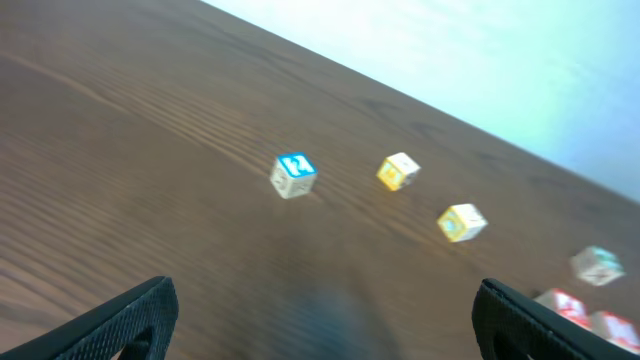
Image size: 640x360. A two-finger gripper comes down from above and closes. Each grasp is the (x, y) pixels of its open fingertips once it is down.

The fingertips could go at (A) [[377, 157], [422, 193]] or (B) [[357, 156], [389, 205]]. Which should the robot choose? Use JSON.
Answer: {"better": "A", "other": "misses"}

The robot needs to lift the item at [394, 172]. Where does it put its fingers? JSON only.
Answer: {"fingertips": [[373, 162], [416, 190]]}

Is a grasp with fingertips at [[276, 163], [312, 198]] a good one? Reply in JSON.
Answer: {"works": true}

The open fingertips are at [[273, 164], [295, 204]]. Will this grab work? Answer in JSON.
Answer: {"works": true}

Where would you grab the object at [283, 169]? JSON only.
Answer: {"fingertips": [[267, 167], [293, 203]]}

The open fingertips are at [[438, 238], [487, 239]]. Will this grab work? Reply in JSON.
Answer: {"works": true}

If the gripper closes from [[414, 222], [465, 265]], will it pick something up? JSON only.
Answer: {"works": false, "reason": "misses"}

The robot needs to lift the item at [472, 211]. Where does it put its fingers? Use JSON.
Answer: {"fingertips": [[432, 208], [478, 250]]}

